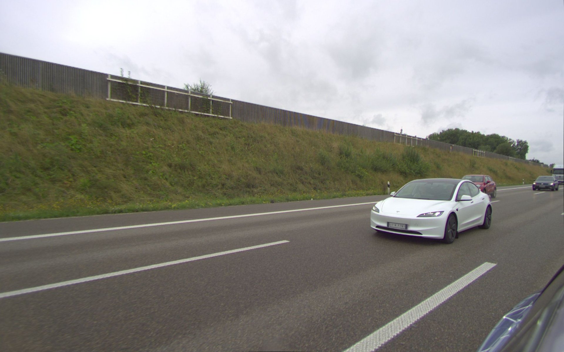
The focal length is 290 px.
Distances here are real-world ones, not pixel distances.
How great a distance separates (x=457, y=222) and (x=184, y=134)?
60.7ft

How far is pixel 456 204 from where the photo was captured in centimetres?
672

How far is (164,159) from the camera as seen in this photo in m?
17.9

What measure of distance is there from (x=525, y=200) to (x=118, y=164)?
23.8m

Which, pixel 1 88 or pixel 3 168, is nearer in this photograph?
pixel 3 168

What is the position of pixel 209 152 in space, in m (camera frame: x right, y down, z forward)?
(-4.93, -1.38, 20.88)

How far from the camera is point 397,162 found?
1393 inches

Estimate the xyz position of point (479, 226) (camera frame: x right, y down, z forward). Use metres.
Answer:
(5.87, 1.50, 8.50)

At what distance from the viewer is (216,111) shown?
89.1 ft

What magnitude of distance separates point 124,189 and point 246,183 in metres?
7.47

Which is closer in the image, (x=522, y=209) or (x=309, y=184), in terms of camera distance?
(x=522, y=209)

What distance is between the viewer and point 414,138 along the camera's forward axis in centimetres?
5316

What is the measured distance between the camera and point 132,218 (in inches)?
363

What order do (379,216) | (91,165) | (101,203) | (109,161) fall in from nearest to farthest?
1. (379,216)
2. (101,203)
3. (91,165)
4. (109,161)

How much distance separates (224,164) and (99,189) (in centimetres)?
805

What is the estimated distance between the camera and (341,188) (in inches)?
942

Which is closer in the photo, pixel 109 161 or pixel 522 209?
pixel 522 209

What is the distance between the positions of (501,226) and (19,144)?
19.7m

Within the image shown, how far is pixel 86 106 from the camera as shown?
18.8 m

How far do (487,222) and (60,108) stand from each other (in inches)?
856

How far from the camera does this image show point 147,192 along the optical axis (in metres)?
15.1

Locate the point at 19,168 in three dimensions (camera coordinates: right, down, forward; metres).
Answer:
(-11.33, -0.16, 12.77)

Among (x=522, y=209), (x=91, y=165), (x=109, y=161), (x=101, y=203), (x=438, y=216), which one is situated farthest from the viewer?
(x=109, y=161)
